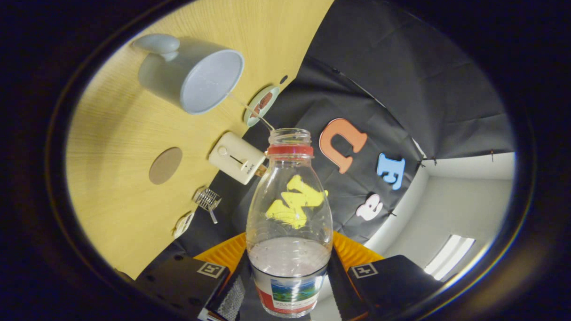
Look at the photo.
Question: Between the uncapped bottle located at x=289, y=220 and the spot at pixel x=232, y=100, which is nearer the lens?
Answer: Closer: the uncapped bottle located at x=289, y=220

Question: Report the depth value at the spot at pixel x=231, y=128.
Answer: Somewhere near 19.6 inches.

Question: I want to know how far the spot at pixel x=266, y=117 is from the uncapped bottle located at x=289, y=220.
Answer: Estimated: 30.5 inches.

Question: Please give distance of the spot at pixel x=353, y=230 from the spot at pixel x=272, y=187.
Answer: They're about 50.9 inches apart.

